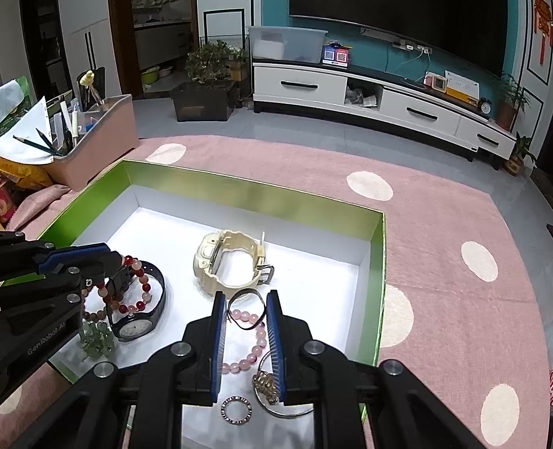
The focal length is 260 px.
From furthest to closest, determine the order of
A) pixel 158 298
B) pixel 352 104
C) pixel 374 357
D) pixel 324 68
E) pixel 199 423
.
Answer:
pixel 352 104 → pixel 324 68 → pixel 158 298 → pixel 199 423 → pixel 374 357

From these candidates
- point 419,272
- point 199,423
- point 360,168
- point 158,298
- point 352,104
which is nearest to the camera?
point 199,423

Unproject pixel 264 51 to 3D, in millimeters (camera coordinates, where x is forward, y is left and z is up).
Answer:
(1393, 45, 1102)

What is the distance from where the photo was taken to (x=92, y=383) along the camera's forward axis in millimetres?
50

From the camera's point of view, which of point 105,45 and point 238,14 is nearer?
point 238,14

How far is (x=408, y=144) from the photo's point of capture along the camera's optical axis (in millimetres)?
1554

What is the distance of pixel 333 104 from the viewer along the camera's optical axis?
1.542m

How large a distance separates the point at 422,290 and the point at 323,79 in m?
1.551

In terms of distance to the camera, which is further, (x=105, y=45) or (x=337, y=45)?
(x=105, y=45)

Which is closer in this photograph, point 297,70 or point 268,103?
point 297,70

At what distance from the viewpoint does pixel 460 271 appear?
0.837 feet

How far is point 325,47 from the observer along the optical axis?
1.376m

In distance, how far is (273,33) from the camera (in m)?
1.301

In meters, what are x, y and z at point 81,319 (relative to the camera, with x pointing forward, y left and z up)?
(0.093, 0.093, -0.046)

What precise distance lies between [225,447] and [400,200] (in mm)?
354

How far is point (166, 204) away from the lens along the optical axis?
0.907ft

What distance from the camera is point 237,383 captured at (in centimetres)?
16.6

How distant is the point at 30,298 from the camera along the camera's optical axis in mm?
75

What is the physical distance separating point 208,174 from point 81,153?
0.838ft

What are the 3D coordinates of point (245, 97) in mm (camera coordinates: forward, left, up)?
(1720, 207, 922)

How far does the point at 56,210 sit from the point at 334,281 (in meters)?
0.398

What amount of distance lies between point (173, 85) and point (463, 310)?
3.064 metres

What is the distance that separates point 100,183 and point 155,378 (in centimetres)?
23.9
